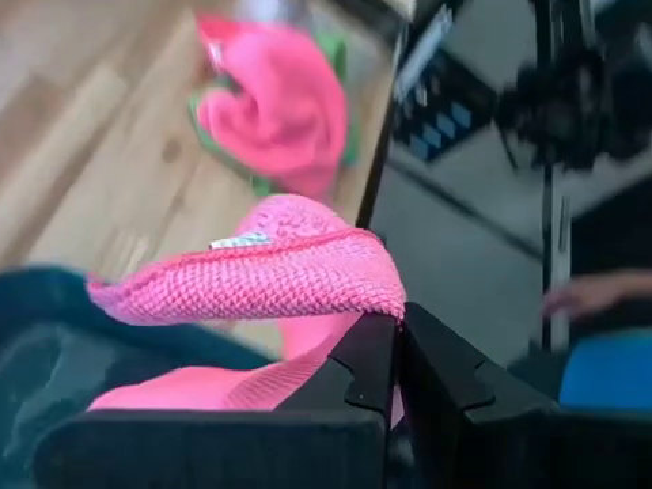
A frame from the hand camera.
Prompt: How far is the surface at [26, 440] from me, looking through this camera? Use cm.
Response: It's roughly 37.9 centimeters from the lens.

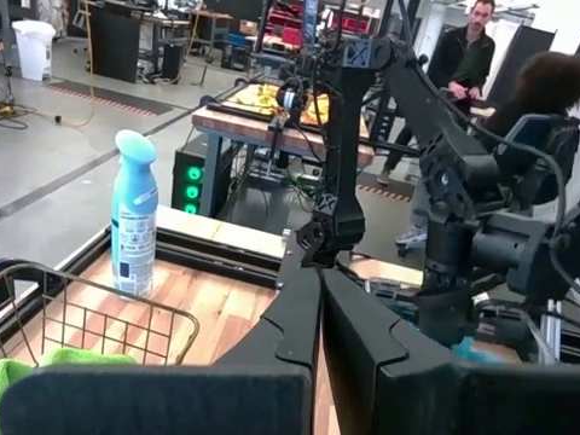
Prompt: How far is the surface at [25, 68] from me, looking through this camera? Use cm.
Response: It's roughly 452.5 centimeters from the lens.

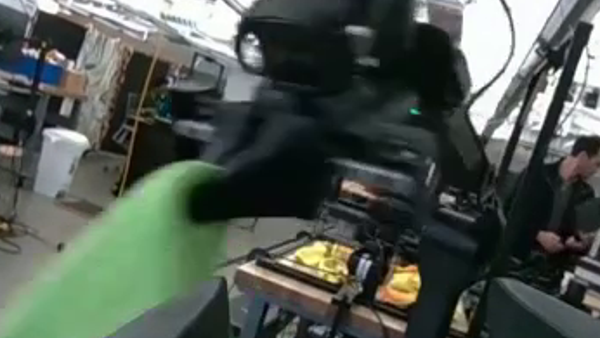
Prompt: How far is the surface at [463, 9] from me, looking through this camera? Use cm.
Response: It's roughly 472.3 centimeters from the lens.

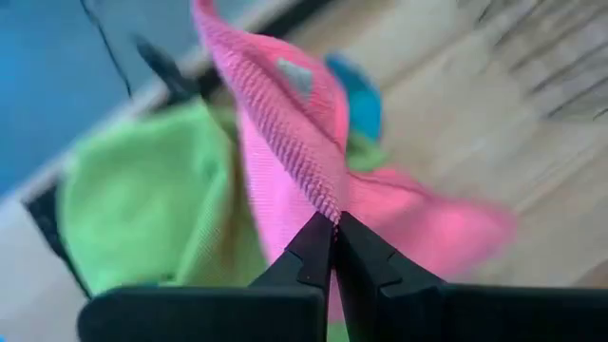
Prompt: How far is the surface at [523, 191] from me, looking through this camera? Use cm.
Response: It's roughly 27.6 centimeters from the lens.

